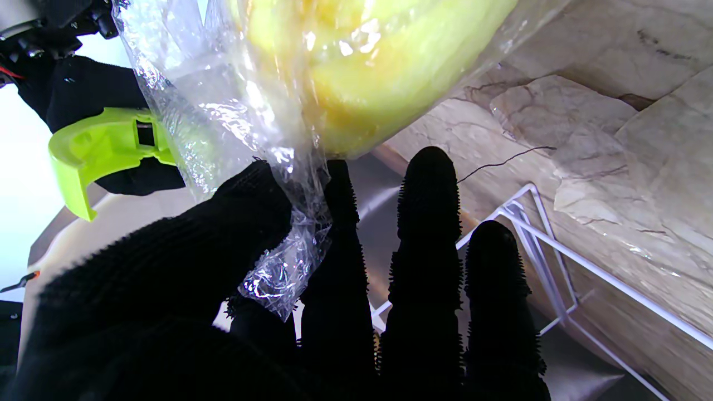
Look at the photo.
With point (283,71) as zero, what's the depth of point (105,223) (cm)? Approx. 76.9 centimetres
With point (61,156) as zero, what's the depth of point (611,264) (cm)? Approx. 7.8 centimetres
With point (266,296) as zero, what's the depth of point (537,304) (cm)? Approx. 31.5 centimetres
From the camera, how far is point (694,28) (cm)? Approx. 8.2 centimetres
I'd like to know the distance between point (105,223) and point (611,264). Give it in cm. Approx. 109.0 centimetres
Estimate, in the real 3D scene, the distance from point (266,296) to point (61,156). Give it in cm. Approx. 12.4 centimetres
